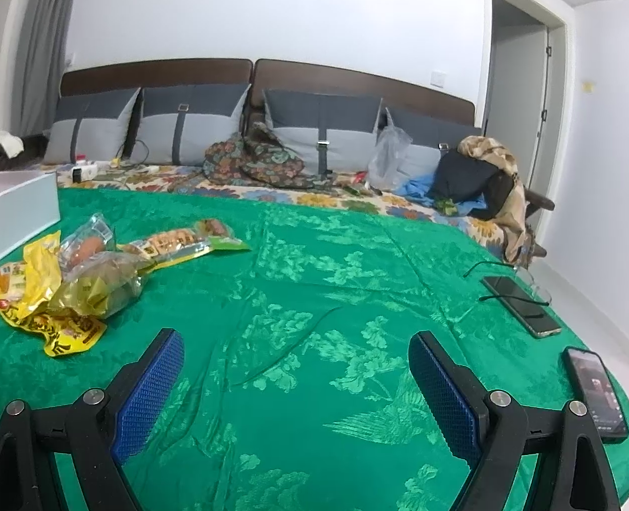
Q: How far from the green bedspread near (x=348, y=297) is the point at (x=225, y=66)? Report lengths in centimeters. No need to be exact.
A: I'd say 148 centimeters.
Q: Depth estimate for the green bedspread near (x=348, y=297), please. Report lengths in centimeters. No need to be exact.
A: Looks like 38 centimeters.
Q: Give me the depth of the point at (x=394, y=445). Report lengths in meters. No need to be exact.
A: The depth is 0.20 meters.
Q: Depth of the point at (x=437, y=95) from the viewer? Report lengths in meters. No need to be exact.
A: Somewhere near 1.47 meters.
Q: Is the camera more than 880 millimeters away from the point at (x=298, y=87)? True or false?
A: True.
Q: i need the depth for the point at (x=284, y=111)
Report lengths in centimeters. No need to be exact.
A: It's roughly 133 centimeters from the lens.
